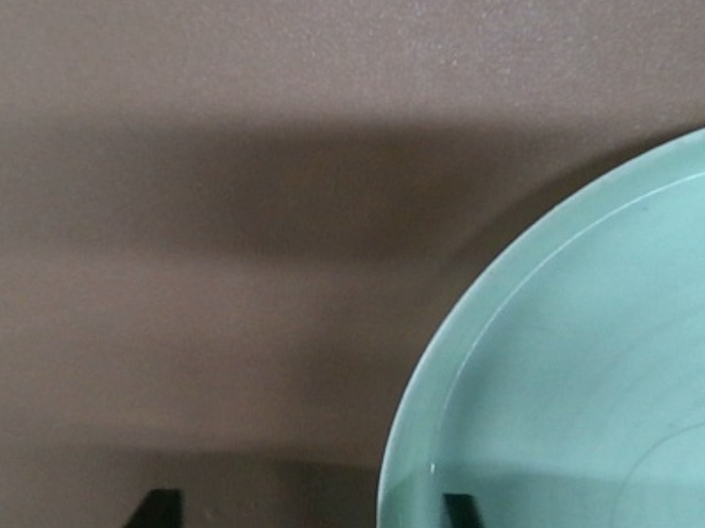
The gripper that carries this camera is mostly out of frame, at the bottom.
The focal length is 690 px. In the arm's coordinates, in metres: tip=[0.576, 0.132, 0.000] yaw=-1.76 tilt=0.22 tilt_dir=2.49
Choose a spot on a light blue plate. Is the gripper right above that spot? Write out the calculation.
Light blue plate: at (663, 392)
Where the gripper would land: (316, 500)
Gap right in the image ≈ 0.081 m
Gap up in the image ≈ 0.033 m
Image right, in the arm's axes = (cos(yaw), sin(yaw)) = (cos(-1.76), sin(-1.76)) = (-0.188, -0.982)
Image up, in the arm's axes = (-sin(yaw), cos(yaw)) = (0.982, -0.188)
Move = gap right × image right + gap up × image up = 0.081 × (-0.188, -0.982) + 0.033 × (0.982, -0.188) = (0.017, -0.086) m
Target = tip + move = (0.576, 0.132) + (0.017, -0.086) = (0.593, 0.046) m
Distance to move = √(0.017² + (-0.086)²) = 0.088 m
Lined up (within 0.02 m)? 0.088 ≥ 0.02, so no
